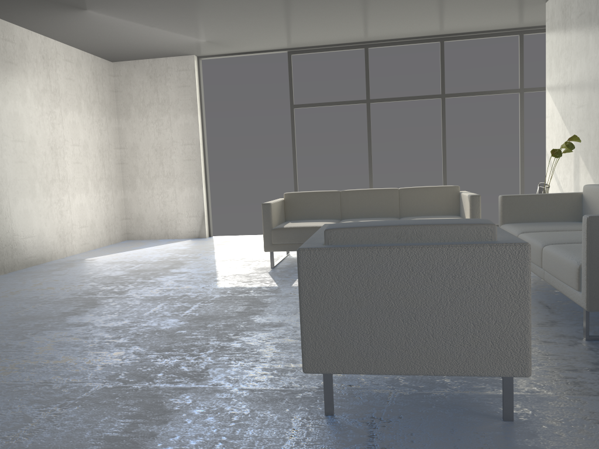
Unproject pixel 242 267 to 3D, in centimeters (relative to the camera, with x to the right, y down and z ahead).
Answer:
(-53, 40, 481)

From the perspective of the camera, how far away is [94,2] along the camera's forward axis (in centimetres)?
479

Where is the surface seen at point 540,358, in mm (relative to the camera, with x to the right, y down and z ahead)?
(1041, 578, 2243)

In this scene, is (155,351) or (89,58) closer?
(155,351)

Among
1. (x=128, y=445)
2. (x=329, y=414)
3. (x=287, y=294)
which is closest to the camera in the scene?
(x=128, y=445)

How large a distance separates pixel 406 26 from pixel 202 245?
142 inches

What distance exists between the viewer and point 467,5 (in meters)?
5.42

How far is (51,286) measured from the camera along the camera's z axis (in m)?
4.33

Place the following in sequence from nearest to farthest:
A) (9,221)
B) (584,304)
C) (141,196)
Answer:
(584,304) → (9,221) → (141,196)

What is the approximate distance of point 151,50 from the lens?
6.66m

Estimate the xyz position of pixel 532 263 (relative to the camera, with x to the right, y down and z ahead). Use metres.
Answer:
(1.46, 0.25, 3.25)

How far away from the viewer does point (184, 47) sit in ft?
21.6

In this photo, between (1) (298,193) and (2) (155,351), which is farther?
(1) (298,193)

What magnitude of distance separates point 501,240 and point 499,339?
0.32m

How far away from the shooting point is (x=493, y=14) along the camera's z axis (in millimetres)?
5781

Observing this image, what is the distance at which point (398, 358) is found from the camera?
5.66ft

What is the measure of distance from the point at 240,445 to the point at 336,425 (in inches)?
12.8

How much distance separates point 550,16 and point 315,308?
4.99 m

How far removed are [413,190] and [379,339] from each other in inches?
135

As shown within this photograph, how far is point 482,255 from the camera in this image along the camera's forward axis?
1647 mm

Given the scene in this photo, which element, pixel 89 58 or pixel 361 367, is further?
pixel 89 58

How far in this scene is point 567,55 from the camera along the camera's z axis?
488 cm

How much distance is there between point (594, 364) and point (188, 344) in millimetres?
1862
